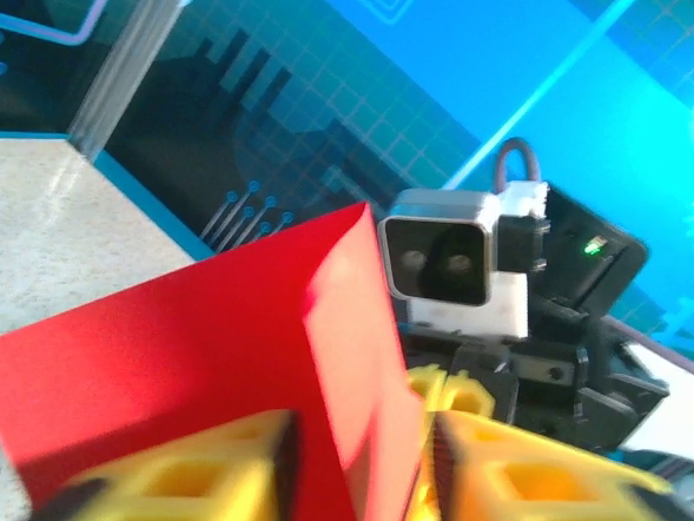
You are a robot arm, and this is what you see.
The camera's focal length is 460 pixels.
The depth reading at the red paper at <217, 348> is 92 mm.
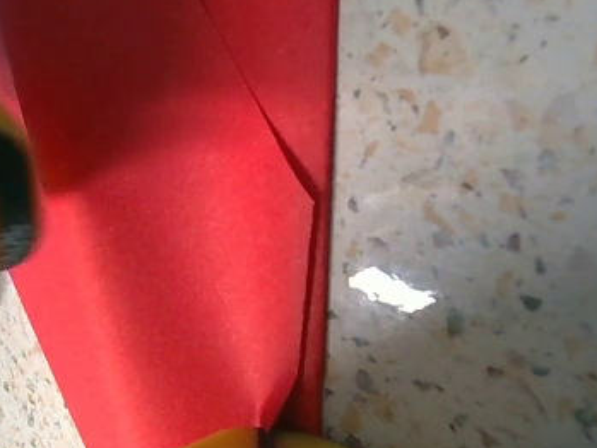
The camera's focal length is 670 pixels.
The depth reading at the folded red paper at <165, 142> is 94 mm.
